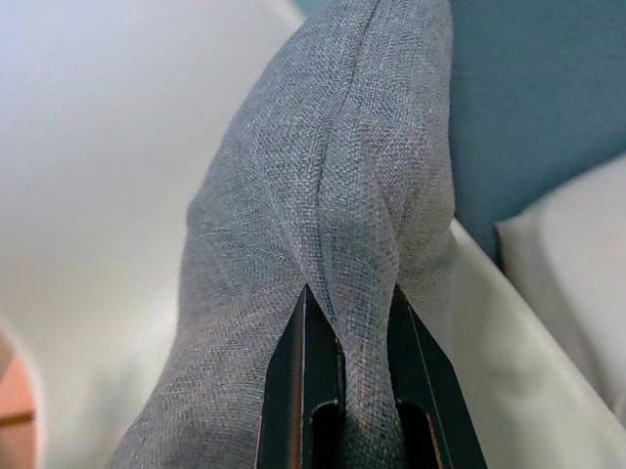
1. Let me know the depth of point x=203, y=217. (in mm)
160 mm
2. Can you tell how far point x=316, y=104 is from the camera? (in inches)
4.2 in
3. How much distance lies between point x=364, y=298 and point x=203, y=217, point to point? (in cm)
10.3 cm
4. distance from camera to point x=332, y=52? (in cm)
11.8 cm
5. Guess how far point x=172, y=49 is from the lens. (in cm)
26.8 cm
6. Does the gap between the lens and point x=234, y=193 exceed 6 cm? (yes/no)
yes
